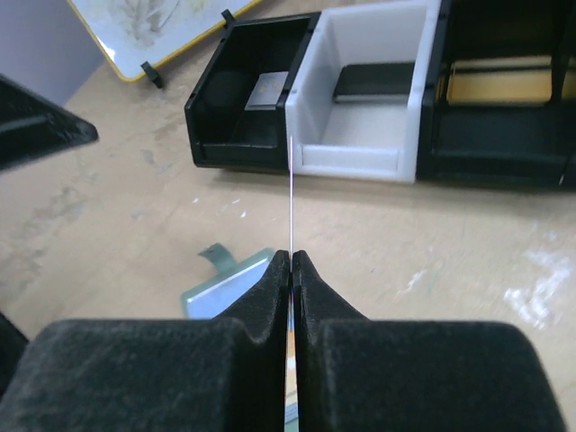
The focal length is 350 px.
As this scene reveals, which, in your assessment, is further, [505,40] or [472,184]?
[505,40]

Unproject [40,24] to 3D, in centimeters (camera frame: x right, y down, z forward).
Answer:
(-43.0, -33.2, 59.1)

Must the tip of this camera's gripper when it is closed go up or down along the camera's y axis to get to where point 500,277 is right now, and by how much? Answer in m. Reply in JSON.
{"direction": "down", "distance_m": 0.028}

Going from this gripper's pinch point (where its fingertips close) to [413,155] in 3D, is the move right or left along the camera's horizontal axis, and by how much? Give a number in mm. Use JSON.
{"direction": "right", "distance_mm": 100}

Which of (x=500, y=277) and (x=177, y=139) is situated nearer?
(x=500, y=277)

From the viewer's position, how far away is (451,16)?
0.315 metres

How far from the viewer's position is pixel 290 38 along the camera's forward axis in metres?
0.419

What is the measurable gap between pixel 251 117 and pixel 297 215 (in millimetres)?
161

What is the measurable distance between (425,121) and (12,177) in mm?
621

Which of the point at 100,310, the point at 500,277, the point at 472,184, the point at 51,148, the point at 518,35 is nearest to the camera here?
the point at 51,148

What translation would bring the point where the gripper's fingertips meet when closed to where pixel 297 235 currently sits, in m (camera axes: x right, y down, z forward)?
(0.005, -0.002, 0.194)

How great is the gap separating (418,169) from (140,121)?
1.343ft

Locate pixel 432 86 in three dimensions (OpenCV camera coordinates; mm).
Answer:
(110, -106, 277)

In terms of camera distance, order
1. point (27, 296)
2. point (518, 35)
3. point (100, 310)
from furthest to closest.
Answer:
point (27, 296), point (100, 310), point (518, 35)

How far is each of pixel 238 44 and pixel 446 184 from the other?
298mm

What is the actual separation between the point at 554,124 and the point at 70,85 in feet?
2.479

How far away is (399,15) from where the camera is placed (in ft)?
1.157

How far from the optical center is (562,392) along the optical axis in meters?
0.226

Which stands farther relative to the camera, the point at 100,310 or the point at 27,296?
the point at 27,296

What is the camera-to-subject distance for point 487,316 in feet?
0.854

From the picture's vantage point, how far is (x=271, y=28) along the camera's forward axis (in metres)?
0.413

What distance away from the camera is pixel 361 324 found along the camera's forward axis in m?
0.034

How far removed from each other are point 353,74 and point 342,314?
38.2 centimetres

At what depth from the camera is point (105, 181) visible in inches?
18.78

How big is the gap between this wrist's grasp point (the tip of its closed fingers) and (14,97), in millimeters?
198

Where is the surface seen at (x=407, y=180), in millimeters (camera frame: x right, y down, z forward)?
(98, -35, 306)

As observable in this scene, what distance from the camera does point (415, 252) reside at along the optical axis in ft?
0.984
